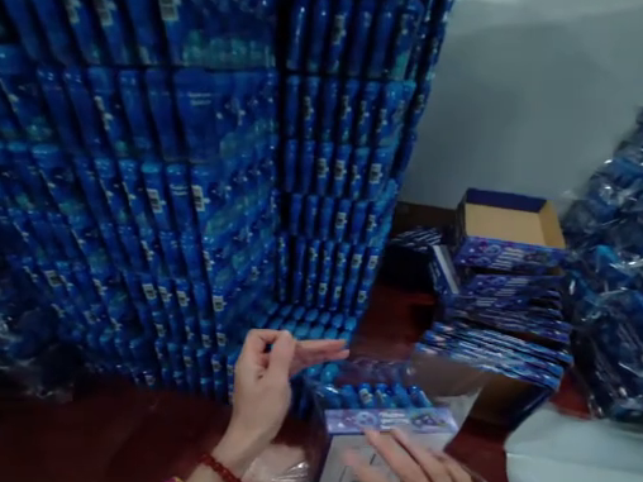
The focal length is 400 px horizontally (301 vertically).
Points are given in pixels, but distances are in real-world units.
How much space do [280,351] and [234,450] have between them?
0.106 meters

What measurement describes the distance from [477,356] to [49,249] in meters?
0.514

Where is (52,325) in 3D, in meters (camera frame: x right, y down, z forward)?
(-0.336, 0.137, 0.472)

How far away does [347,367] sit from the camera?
43.6 centimetres

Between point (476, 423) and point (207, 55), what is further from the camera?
point (476, 423)

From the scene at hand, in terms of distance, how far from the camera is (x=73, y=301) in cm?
42.2

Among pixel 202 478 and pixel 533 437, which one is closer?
pixel 202 478

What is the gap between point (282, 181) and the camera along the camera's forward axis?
1.597 ft

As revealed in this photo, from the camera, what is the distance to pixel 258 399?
27.9cm

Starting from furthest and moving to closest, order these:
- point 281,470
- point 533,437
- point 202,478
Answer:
1. point 533,437
2. point 281,470
3. point 202,478

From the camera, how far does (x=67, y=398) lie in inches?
18.83

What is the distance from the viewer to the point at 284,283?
58.0 cm

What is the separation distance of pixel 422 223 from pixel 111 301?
0.743m

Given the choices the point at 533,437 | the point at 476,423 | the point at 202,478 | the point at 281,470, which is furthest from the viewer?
the point at 476,423

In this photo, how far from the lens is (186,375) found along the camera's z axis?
48.9cm

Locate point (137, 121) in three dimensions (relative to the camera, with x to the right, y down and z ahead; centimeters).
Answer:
(-12.4, -10.3, 29.6)

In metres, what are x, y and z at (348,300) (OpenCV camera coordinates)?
(0.039, 0.114, 0.569)

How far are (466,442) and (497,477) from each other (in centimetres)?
6.9

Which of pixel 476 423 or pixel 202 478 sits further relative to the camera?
pixel 476 423

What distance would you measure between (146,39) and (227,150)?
10.0cm

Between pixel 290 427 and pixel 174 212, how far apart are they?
0.391 m

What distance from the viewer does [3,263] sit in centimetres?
39.7

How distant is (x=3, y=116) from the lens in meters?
0.303
